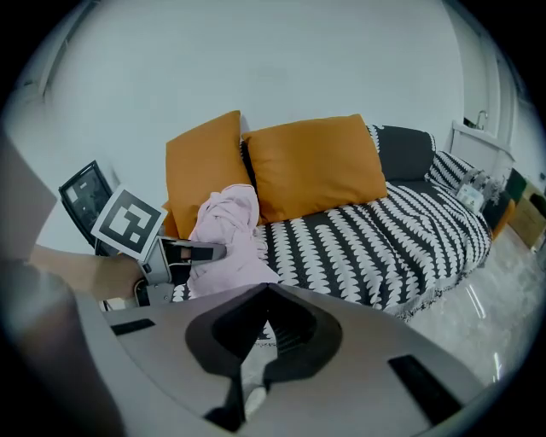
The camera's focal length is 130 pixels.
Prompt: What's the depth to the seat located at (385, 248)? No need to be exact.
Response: The camera is 27 centimeters from the seat located at (385, 248).

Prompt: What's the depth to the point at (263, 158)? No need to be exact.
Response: The camera is 40 centimeters from the point at (263, 158).

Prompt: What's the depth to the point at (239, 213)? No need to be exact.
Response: The camera is 25 centimeters from the point at (239, 213).

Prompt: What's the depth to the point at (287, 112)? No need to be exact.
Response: The camera is 47 centimeters from the point at (287, 112).

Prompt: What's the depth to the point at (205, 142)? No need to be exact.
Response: The camera is 41 centimeters from the point at (205, 142).

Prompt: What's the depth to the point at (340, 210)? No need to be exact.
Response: The camera is 41 centimeters from the point at (340, 210).

